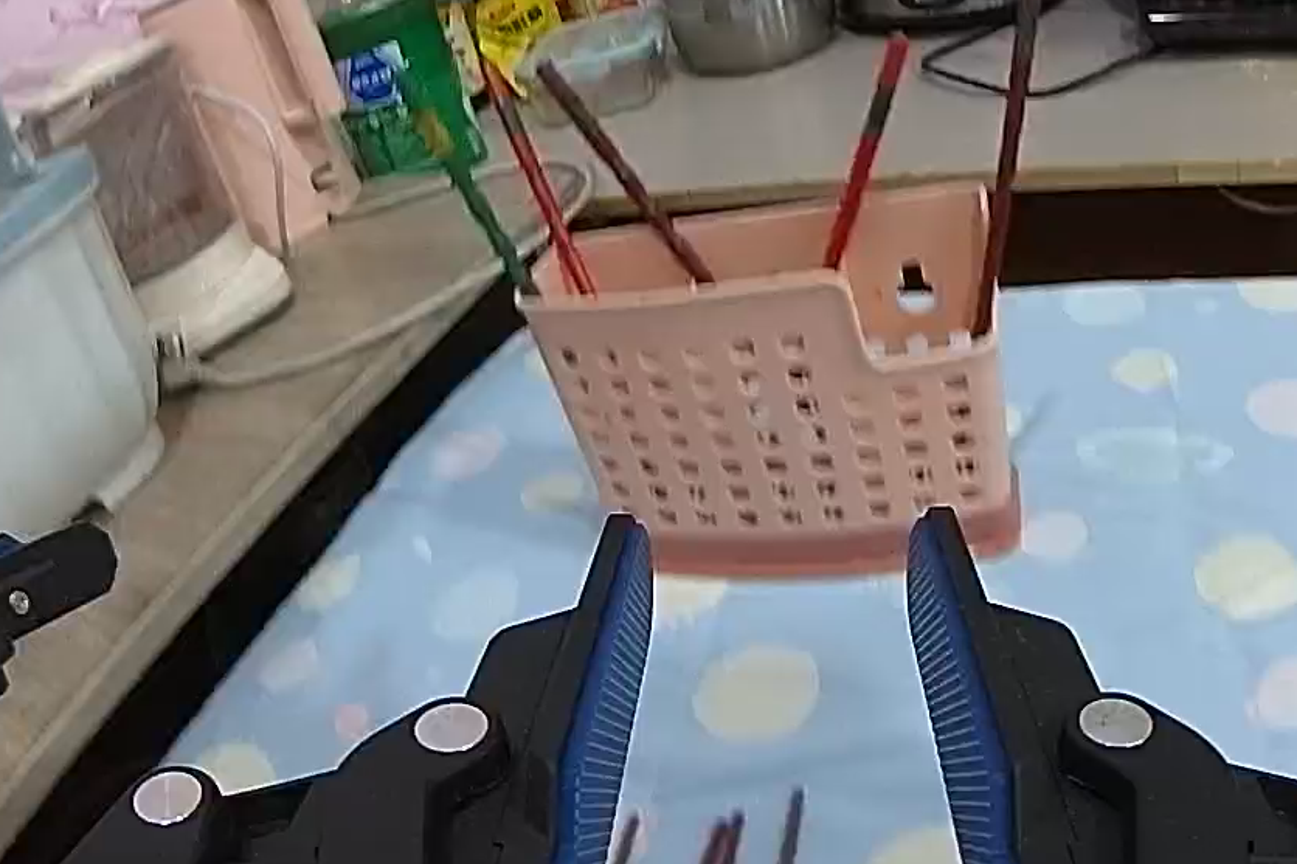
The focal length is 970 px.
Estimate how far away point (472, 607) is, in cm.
43.6
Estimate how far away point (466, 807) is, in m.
0.071
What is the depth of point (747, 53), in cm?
94.4
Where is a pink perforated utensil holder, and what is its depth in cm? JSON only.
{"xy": [776, 416], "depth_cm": 37.3}
